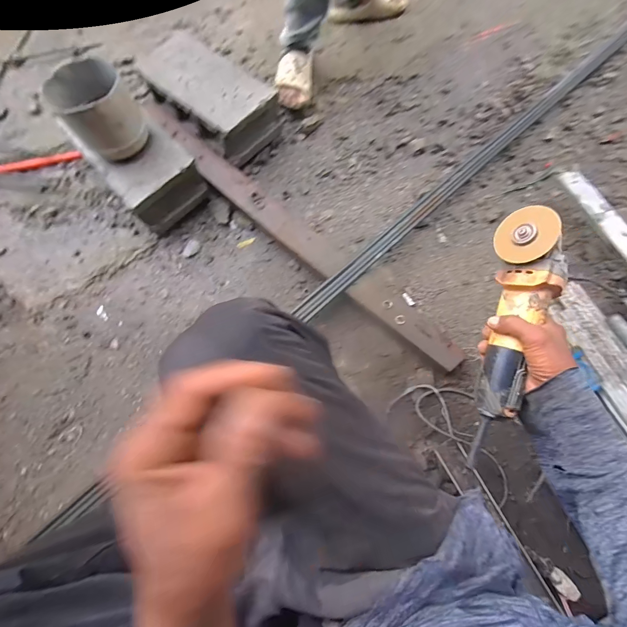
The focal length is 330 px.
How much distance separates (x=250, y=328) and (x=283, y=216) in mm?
632

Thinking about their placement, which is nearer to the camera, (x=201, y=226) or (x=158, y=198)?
(x=158, y=198)

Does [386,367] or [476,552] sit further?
[386,367]

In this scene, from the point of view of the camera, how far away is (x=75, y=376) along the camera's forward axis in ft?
2.619

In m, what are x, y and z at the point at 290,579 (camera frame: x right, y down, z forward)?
(-0.024, 0.267, 0.329)

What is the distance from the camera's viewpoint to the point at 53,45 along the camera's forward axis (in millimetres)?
1073

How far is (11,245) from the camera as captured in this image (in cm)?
86.6

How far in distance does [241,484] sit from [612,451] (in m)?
0.406

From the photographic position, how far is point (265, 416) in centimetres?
16.0

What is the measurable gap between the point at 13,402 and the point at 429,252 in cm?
109.4

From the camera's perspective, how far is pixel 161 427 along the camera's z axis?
15.8 cm

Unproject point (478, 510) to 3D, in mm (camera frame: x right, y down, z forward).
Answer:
(181, 216, 359)

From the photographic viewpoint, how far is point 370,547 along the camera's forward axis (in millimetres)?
317

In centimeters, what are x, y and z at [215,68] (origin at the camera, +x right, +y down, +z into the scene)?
(-26.2, -65.2, 87.2)

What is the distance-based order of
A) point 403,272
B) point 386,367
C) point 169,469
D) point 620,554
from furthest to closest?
point 403,272
point 386,367
point 620,554
point 169,469

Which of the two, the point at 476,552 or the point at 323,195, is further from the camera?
the point at 323,195

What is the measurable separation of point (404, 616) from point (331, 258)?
62.7 cm

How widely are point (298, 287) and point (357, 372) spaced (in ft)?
0.870

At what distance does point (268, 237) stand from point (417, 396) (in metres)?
0.549

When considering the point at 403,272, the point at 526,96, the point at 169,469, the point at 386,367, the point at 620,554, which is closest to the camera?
the point at 169,469

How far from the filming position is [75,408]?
0.763 meters

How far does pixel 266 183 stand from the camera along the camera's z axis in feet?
3.101

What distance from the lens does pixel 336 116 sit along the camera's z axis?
3.198 feet
